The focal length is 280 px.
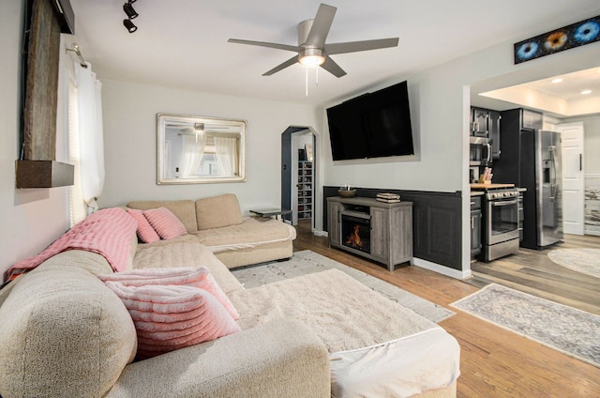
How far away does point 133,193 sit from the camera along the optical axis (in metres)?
3.99

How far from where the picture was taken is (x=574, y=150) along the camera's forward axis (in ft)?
17.7

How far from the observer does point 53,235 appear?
185cm

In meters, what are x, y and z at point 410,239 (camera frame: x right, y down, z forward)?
(1.44, 0.53, 3.72)

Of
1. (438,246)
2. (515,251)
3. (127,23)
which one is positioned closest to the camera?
(127,23)

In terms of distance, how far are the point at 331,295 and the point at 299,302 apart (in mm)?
200

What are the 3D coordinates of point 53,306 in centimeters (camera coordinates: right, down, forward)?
(-56, 24, 64)

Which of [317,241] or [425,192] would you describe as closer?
[425,192]

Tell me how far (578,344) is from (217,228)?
12.3 feet

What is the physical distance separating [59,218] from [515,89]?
569cm

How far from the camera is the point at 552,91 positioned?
4754mm

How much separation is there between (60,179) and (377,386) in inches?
70.8

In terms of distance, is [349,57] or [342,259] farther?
[342,259]

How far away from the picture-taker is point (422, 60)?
3.23 metres

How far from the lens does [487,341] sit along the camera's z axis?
2.04 m

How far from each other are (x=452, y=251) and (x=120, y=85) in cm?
474

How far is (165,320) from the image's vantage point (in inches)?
33.9

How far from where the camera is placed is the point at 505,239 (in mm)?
3963

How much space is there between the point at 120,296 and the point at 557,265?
4794mm

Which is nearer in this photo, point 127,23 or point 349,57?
point 127,23

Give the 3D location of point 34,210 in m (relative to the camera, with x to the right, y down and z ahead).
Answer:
(-1.41, 0.06, 1.51)

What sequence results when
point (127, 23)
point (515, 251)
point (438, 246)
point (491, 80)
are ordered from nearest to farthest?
point (127, 23), point (491, 80), point (438, 246), point (515, 251)

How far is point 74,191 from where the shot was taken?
2.51 m
